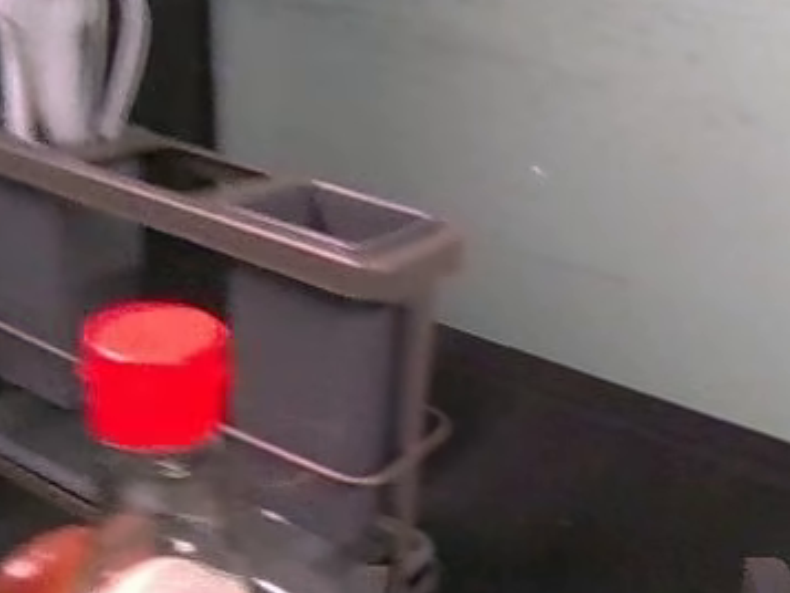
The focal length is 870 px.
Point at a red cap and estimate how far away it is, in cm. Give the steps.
Position in the image: (151, 355)
Edges: (80, 376), (229, 376)
Apparent size = 229 − 80 = 149 px
Physical size ≈ 3.0 cm
Depth = focal length × physical size / apparent size = 870 × 3.0 / 149 = 17.5 cm
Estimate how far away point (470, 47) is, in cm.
85.7
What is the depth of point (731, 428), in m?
0.520
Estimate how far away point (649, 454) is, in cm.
48.1
